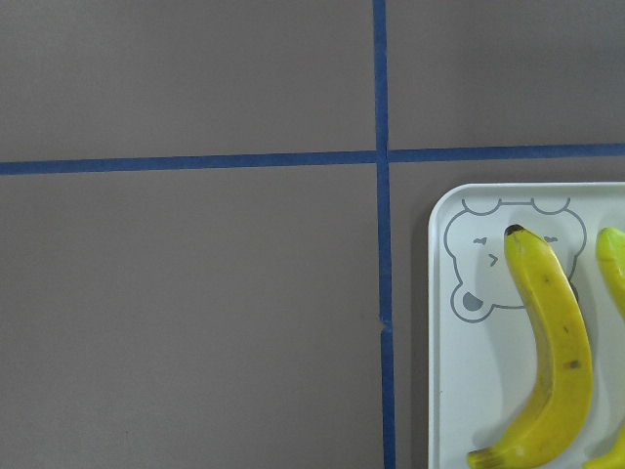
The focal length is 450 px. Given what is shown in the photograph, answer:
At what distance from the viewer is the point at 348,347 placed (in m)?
0.367

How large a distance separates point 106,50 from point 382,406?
1.181ft

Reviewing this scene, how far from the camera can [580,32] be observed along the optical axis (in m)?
0.355

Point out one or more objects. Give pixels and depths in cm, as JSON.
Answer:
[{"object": "plate", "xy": [449, 390], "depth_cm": 36.5}]

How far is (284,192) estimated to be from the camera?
362mm

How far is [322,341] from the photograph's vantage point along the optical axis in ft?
1.205

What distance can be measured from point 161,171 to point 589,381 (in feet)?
1.185

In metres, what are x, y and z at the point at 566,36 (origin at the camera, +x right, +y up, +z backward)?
(0.199, 0.157, -0.355)

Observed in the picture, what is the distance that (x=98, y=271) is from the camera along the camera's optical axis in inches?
14.40

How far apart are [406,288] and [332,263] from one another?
2.48 inches

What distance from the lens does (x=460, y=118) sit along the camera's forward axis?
1.176 ft

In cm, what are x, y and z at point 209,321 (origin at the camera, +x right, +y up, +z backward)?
(-8.4, -6.9, -36.7)

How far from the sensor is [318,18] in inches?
13.99

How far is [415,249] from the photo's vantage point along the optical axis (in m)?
0.363

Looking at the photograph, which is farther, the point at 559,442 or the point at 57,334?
the point at 57,334

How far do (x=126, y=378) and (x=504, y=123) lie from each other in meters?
0.366
